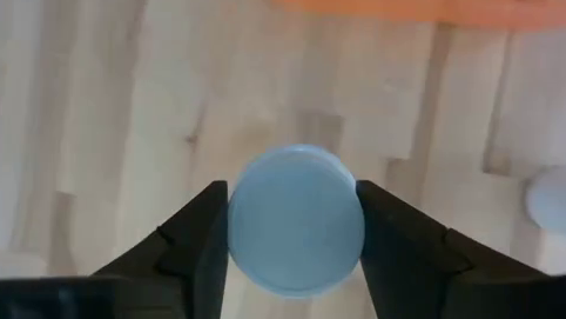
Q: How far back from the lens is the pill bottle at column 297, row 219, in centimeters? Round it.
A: It's 9 cm away.
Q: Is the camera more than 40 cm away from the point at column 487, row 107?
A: no
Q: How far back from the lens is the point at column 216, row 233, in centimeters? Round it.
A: Roughly 8 cm.
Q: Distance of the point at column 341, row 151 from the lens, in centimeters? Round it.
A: Roughly 24 cm from the viewpoint.
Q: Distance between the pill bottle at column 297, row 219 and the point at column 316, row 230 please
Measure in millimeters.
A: It comes to 5 mm.
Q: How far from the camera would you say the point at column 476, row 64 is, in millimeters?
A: 229 mm from the camera.
